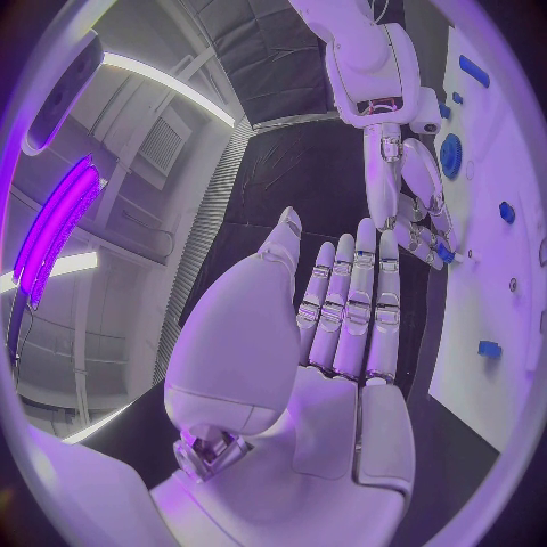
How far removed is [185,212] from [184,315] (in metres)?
0.905

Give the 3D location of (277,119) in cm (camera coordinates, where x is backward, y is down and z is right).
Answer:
(-106.9, -107.5, 1.3)

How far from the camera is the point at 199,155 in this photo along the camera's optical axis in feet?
5.199

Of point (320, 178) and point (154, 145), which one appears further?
point (154, 145)

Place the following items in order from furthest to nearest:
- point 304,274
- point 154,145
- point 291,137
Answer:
point 154,145 → point 291,137 → point 304,274

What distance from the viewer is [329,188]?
30.59 inches

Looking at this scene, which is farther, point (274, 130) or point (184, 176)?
point (184, 176)

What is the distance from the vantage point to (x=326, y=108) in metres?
0.875

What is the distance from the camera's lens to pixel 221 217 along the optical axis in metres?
1.164

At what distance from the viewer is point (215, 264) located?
41.65 inches

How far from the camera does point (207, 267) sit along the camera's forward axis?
1.094m

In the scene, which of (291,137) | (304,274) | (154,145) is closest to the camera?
(304,274)

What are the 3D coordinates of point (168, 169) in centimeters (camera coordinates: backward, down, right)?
(-145.3, -104.5, -132.5)

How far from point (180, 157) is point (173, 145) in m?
0.171

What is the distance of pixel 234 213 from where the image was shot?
1089mm

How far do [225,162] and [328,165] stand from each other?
1.060m

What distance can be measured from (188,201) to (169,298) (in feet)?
2.775

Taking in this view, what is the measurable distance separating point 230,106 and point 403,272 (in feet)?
7.165

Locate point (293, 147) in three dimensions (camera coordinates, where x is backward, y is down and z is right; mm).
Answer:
(-958, -732, 124)

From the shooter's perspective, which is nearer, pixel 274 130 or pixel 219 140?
pixel 274 130

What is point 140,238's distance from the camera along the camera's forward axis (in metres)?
1.350

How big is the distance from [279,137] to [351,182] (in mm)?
691

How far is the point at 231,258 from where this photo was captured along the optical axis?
997 mm
